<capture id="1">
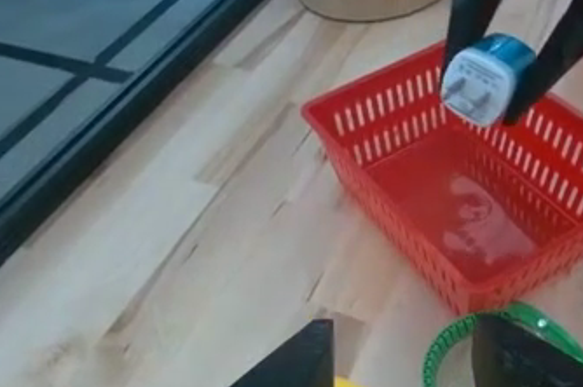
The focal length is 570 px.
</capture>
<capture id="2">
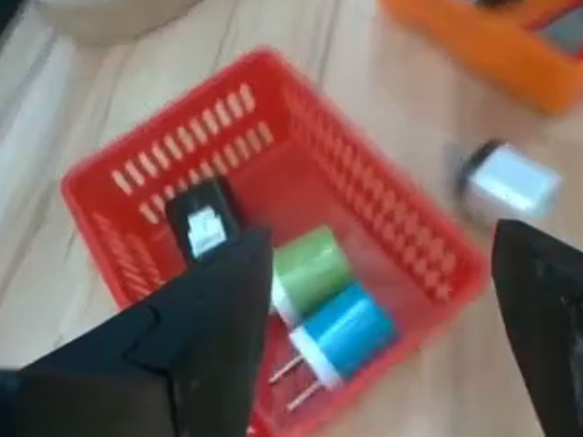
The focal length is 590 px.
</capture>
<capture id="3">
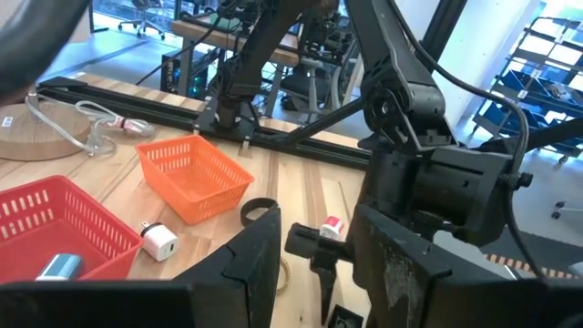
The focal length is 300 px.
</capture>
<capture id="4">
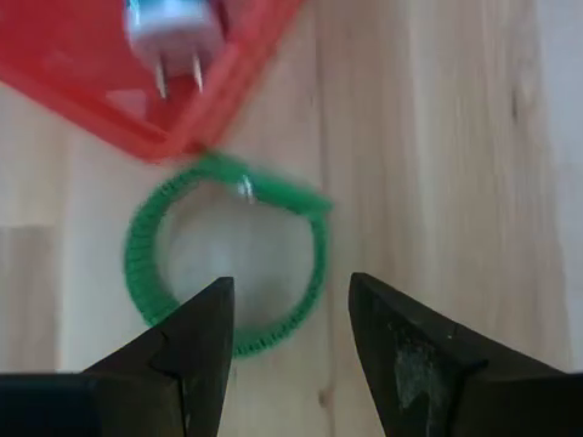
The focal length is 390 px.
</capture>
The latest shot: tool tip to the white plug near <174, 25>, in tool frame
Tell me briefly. Roughly 37mm to the left, 71mm up and 37mm forward.
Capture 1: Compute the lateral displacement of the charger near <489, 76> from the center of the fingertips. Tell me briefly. About 45mm to the right.
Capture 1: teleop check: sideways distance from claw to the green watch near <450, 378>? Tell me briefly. 33mm to the right, approximately.
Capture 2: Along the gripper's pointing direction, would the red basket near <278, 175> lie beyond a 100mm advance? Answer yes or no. yes
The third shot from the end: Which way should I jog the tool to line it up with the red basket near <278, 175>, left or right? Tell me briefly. Left, no doubt.
